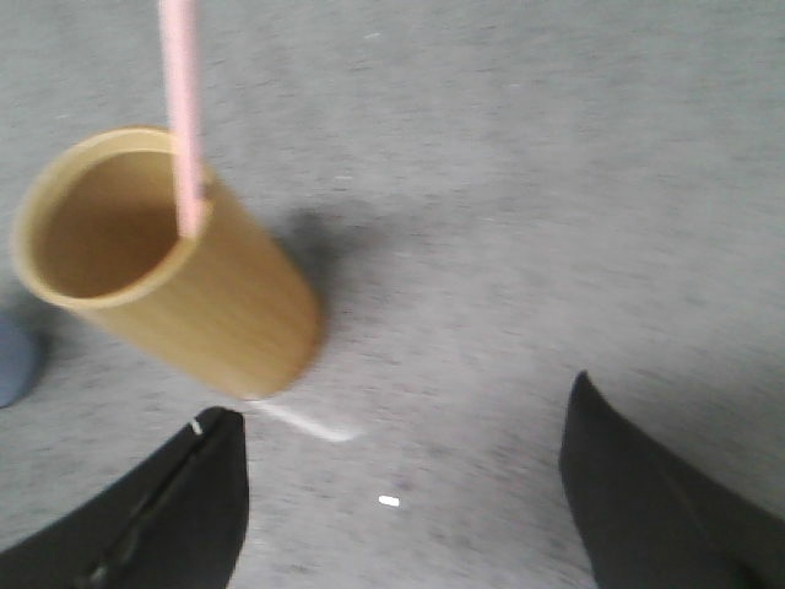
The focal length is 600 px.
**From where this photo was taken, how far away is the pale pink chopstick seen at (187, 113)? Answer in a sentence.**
In this image, the depth of the pale pink chopstick seen at (187, 113) is roughly 18.7 cm.

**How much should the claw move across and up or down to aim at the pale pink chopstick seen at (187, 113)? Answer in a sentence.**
Relative to where the gripper currently aims, the pale pink chopstick seen at (187, 113) lies 6.6 cm left and 5.3 cm up.

